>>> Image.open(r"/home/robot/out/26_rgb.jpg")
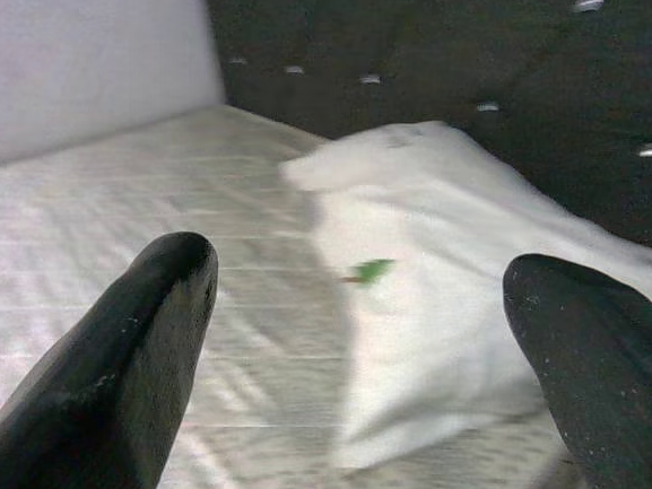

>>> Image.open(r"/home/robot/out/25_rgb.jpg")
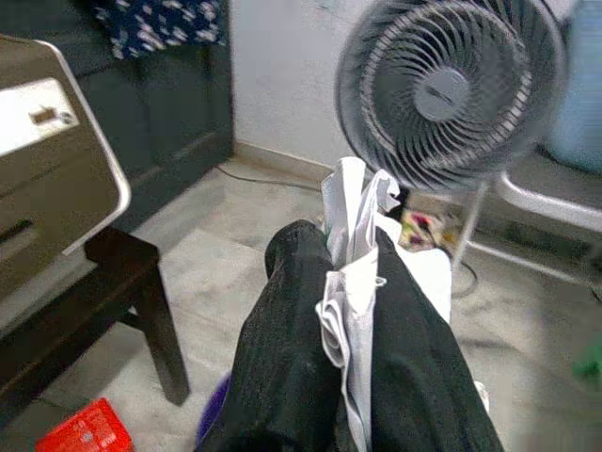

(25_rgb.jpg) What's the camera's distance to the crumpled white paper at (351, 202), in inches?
3.4
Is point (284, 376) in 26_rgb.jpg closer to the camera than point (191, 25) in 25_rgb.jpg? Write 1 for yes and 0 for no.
1
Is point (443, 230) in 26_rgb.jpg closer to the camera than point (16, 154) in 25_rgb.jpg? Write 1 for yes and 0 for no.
0
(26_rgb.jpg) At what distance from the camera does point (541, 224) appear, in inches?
19.3
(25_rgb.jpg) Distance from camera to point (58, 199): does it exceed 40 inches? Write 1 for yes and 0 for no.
0
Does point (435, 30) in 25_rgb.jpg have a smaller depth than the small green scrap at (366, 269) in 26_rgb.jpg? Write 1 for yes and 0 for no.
1
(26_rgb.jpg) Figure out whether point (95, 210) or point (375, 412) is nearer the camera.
point (375, 412)
